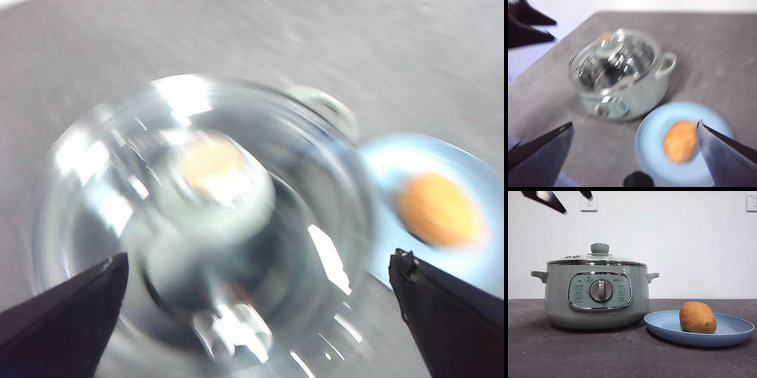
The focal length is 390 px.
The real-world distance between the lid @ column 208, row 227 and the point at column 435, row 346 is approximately 16cm.
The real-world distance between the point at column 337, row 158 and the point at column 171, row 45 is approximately 34cm.
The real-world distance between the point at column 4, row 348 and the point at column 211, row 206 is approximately 16cm.
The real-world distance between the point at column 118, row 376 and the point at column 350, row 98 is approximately 42cm.
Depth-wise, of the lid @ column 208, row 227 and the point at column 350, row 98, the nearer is the lid @ column 208, row 227.
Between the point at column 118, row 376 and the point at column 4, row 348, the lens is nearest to the point at column 4, row 348.
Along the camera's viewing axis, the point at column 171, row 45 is 54cm out.
